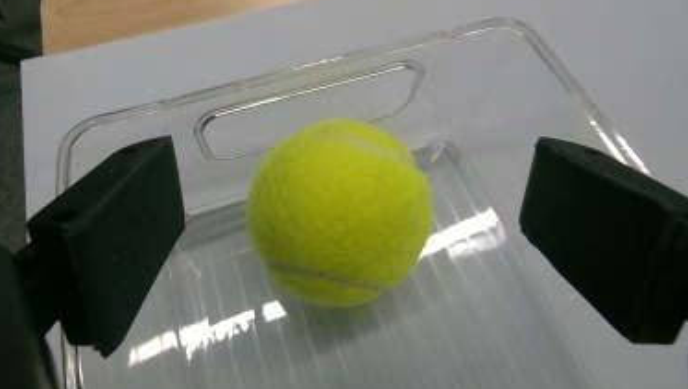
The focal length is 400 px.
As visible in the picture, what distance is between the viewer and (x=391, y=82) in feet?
0.74

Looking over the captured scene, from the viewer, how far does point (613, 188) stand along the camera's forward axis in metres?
0.07

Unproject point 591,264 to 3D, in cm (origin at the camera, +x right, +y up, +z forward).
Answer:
(4.8, -1.4, 7.9)

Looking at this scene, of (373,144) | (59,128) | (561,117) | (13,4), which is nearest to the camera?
(373,144)

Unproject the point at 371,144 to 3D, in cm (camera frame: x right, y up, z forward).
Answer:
(0.9, 1.6, 12.8)

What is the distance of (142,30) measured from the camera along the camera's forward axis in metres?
0.26

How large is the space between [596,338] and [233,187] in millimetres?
171

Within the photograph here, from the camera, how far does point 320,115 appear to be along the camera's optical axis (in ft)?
0.69

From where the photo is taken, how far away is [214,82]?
8.64 inches

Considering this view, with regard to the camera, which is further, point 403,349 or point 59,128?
point 59,128

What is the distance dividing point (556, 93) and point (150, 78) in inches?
9.02

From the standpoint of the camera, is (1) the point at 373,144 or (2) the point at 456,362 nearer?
(1) the point at 373,144

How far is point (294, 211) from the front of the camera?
0.12 meters

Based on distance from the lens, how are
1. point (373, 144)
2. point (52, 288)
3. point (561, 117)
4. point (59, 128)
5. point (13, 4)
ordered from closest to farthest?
point (52, 288) → point (373, 144) → point (59, 128) → point (561, 117) → point (13, 4)

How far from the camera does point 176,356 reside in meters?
0.15

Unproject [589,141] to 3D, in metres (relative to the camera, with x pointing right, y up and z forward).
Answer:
(0.130, 0.028, 0.216)

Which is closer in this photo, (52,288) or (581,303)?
(52,288)

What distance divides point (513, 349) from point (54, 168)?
0.742 feet

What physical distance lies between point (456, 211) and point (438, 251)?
0.02m

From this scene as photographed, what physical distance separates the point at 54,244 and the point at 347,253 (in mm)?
79

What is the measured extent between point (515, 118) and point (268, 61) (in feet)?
0.46

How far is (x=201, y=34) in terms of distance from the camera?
0.773 ft

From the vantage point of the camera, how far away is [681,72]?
244 millimetres
